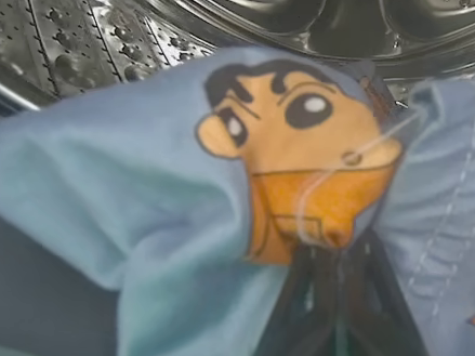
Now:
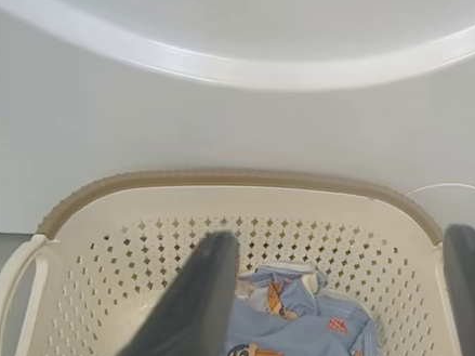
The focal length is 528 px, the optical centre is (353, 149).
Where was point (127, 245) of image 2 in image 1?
out of view
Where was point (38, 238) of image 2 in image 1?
out of view
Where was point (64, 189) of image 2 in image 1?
out of view
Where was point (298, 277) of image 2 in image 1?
out of view
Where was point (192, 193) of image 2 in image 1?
out of view
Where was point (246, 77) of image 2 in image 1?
out of view
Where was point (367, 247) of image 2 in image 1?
out of view
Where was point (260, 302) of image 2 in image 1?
out of view
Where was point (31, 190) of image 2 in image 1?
out of view
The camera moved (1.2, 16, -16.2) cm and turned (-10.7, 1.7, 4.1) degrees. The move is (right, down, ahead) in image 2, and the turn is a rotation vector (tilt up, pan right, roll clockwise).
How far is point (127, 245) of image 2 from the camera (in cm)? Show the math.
In image 1: out of view, so can't triangulate
Depth ≈ 40.6 cm
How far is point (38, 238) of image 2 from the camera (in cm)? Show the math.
In image 1: out of view, so can't triangulate
Depth ≈ 32.3 cm
